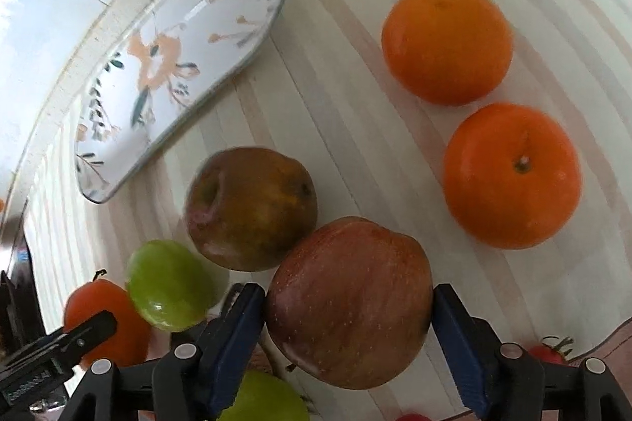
The red apple at (349, 302) has a width of 6.0 cm.
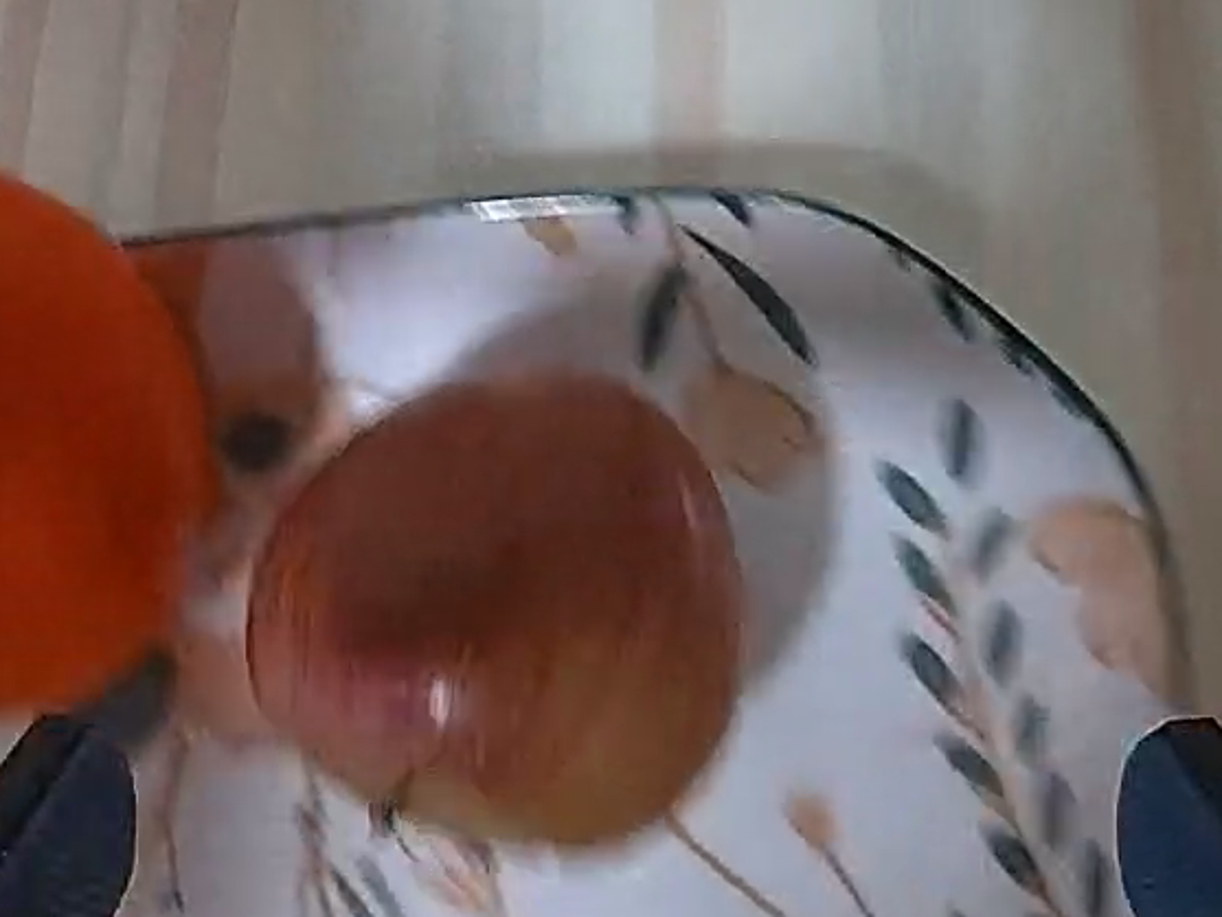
The apple at (505, 604) has a width of 5.9 cm.
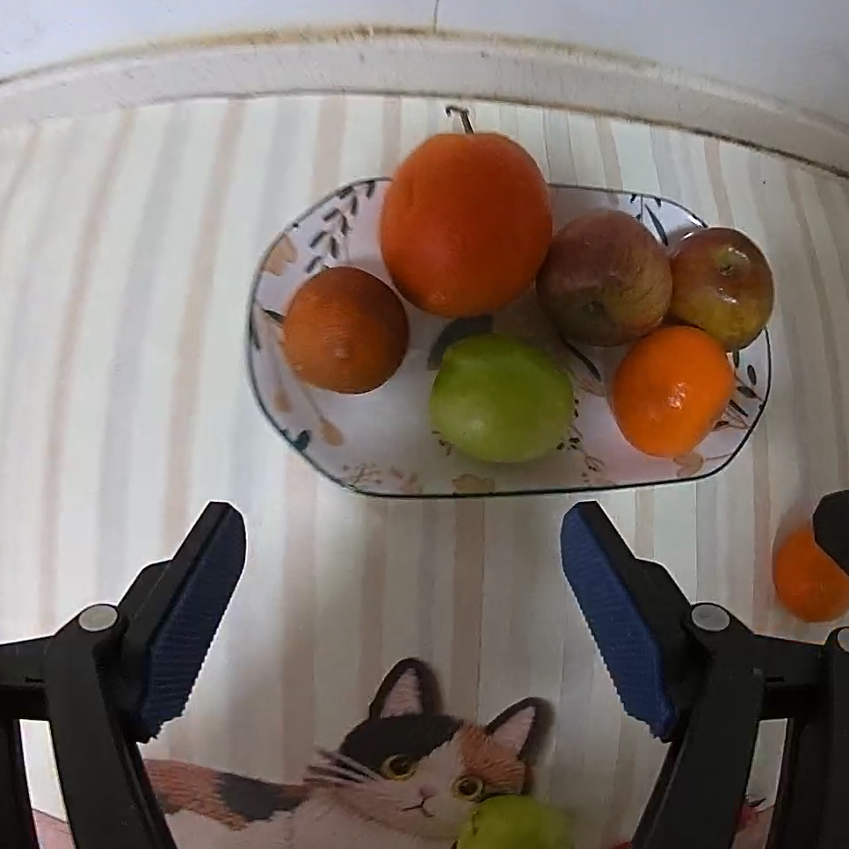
The green apple at (500, 397) has a width of 6.3 cm.
